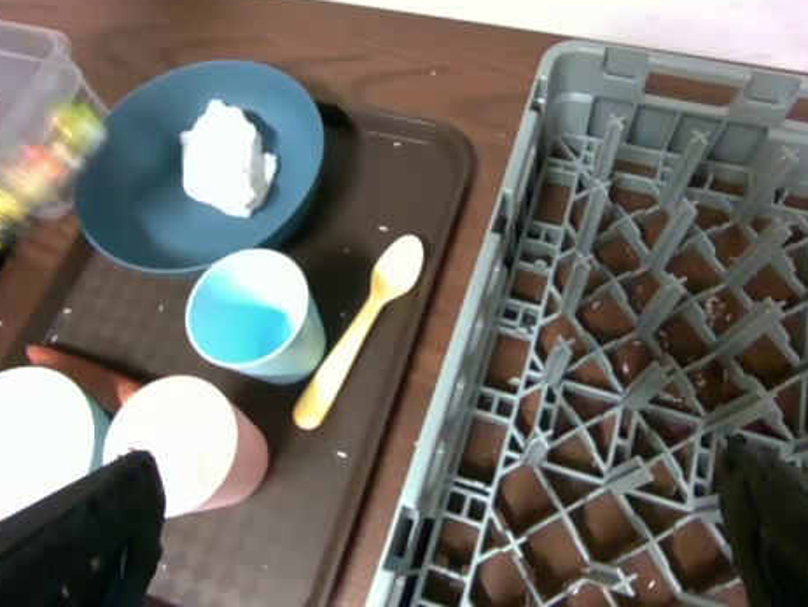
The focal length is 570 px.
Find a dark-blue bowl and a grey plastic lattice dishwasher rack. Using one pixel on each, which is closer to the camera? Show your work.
Dark-blue bowl: at (158, 231), depth ≈ 46.8 cm
Grey plastic lattice dishwasher rack: at (733, 284), depth ≈ 39.5 cm
Depths: 39.5 < 46.8
Closer to the camera: grey plastic lattice dishwasher rack
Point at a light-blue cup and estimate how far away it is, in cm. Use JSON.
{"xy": [254, 326], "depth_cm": 39.0}
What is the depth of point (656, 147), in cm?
44.9
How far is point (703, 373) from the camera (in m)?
0.381
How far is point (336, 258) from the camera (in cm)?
44.7
